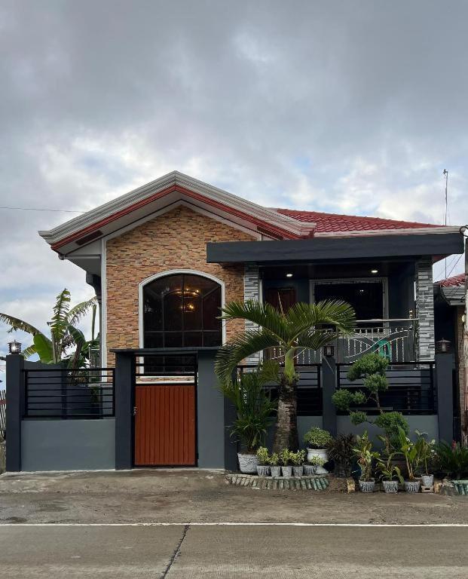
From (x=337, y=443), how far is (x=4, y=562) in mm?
7098

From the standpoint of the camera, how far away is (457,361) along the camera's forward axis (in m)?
18.7

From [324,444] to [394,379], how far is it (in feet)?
9.37

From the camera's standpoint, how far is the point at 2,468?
16641 mm

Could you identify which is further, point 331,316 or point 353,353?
point 353,353

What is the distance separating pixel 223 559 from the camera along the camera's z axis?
26.7ft

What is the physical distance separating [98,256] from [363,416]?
808 cm

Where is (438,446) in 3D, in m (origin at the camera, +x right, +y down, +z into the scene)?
(3.92, 3.02, 13.73)

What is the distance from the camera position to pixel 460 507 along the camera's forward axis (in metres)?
11.7

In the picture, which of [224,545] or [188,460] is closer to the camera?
[224,545]

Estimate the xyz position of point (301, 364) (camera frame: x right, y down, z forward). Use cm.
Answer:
(144, 159, 1517)

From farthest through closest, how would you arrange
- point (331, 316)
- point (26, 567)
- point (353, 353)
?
point (353, 353) > point (331, 316) > point (26, 567)

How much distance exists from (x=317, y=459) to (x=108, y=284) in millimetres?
7161

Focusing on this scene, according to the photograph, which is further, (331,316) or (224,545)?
(331,316)

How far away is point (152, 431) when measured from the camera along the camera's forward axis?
50.1 feet

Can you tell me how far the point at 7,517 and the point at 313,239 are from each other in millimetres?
8641

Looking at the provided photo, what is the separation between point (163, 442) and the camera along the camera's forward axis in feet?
50.0

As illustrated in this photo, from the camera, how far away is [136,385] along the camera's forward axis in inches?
608

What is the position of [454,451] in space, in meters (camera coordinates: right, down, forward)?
(4.08, 3.00, 13.20)

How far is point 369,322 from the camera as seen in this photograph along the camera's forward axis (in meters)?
17.3

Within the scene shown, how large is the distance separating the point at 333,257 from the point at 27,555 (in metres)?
9.73

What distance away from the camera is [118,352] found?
14.9 m

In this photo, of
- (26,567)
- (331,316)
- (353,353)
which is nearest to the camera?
(26,567)
